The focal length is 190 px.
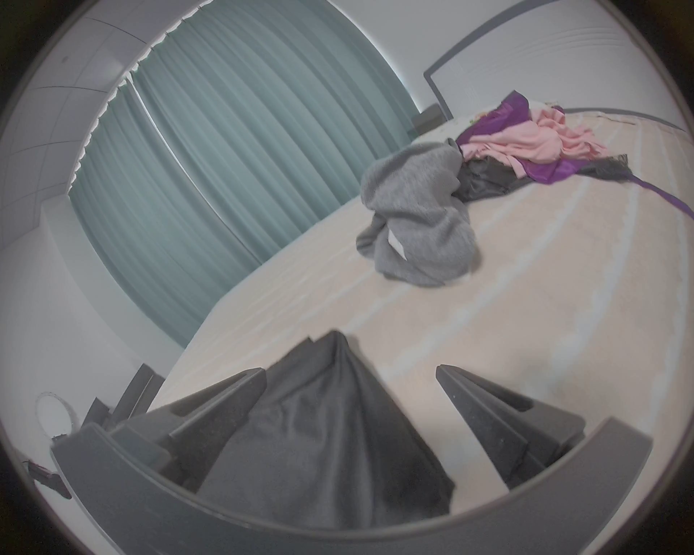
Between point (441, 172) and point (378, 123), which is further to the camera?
point (378, 123)

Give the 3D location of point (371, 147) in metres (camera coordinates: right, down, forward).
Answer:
(0.183, -0.957, 1.214)

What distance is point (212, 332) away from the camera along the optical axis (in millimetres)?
615

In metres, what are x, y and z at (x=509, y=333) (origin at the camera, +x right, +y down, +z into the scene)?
(0.112, 0.039, 0.100)

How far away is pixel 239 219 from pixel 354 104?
122.1 cm

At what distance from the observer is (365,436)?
0.10m

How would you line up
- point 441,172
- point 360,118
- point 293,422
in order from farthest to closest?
1. point 360,118
2. point 441,172
3. point 293,422

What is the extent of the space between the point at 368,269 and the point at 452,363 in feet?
0.62

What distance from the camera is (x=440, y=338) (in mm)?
133

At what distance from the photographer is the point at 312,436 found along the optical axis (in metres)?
0.11

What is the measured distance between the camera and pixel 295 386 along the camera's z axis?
6.17 inches

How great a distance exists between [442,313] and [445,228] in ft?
0.24

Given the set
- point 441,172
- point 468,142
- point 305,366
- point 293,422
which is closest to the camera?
point 293,422

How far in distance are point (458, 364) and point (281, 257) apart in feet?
2.93

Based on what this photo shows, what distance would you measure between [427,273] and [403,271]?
2.9 centimetres

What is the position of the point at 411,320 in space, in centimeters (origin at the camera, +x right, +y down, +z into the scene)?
(5.9, 3.9, 16.3)

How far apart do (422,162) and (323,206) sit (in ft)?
4.04

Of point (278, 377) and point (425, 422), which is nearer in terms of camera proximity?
point (425, 422)

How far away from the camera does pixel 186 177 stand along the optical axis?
3.585 ft

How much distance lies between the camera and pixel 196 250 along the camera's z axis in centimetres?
137.8

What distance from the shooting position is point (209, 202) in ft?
3.94

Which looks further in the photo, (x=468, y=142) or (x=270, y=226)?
(x=270, y=226)

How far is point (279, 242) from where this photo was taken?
1.41 meters
